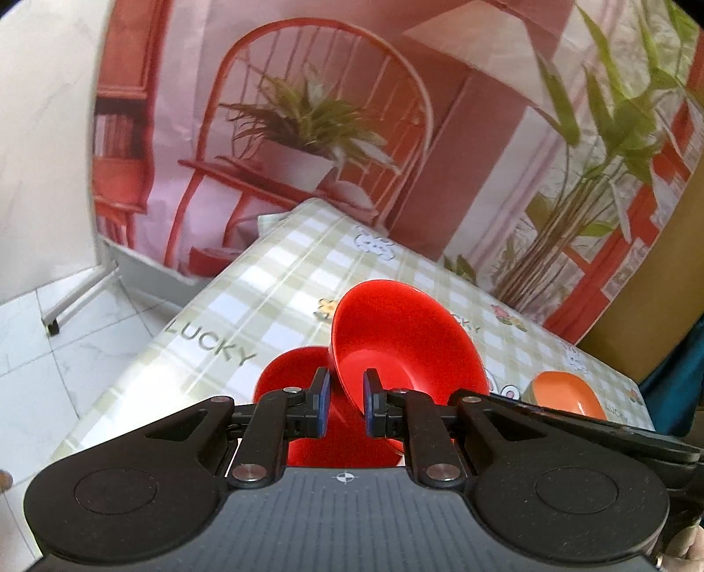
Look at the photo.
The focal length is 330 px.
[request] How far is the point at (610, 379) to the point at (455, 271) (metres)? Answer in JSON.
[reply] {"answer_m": 0.428}
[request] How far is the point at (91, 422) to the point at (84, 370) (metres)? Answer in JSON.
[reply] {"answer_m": 0.641}
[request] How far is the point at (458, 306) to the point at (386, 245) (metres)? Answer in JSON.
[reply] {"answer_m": 0.155}
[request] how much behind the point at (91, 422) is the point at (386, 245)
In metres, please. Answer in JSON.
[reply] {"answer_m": 0.365}
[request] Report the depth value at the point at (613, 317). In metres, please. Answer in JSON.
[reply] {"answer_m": 0.524}
